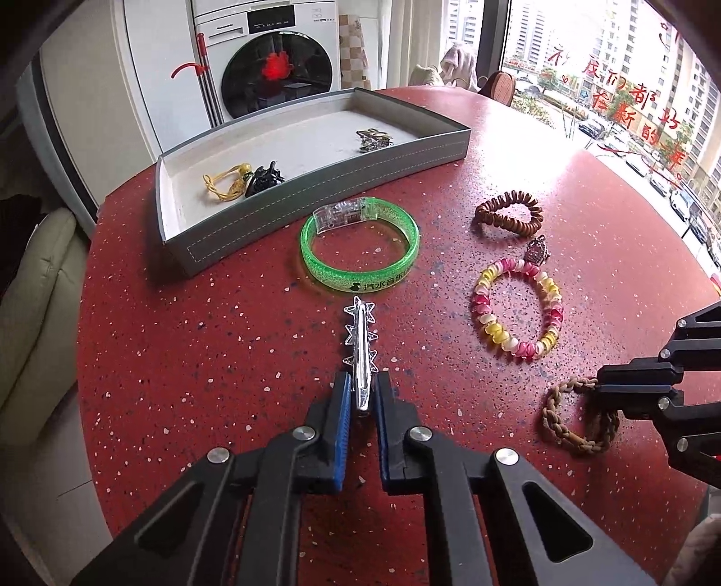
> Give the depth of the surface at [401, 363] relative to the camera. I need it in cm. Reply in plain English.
The picture puts the surface at [401, 363] at a depth of 13.6 cm.
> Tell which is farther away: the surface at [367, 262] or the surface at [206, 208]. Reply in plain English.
Between the surface at [367, 262] and the surface at [206, 208], the one lying at greater depth is the surface at [206, 208].
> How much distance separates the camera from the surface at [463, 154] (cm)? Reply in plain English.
The depth at the surface at [463, 154] is 24.5 cm.
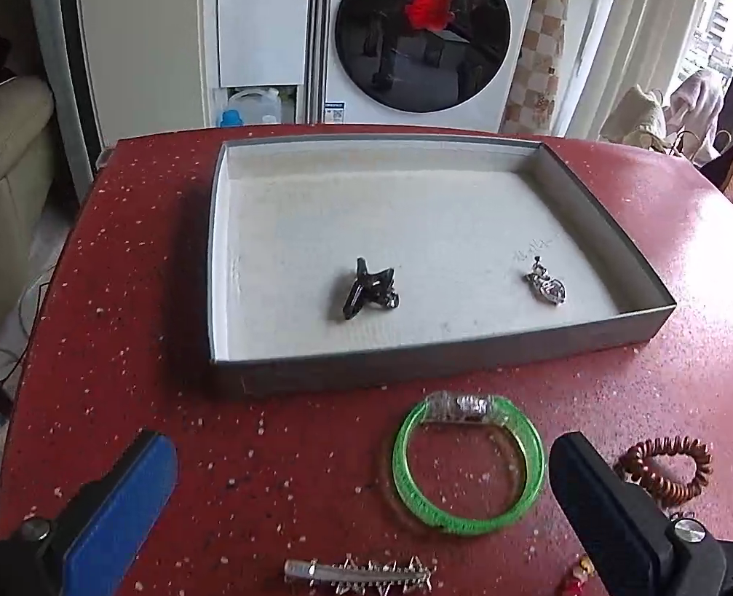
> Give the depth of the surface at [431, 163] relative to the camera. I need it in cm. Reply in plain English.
The picture puts the surface at [431, 163] at a depth of 37.7 cm.
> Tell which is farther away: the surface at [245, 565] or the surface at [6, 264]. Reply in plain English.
Between the surface at [245, 565] and the surface at [6, 264], the one lying at greater depth is the surface at [6, 264].
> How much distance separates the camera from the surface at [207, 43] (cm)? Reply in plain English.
The depth at the surface at [207, 43] is 85.6 cm.
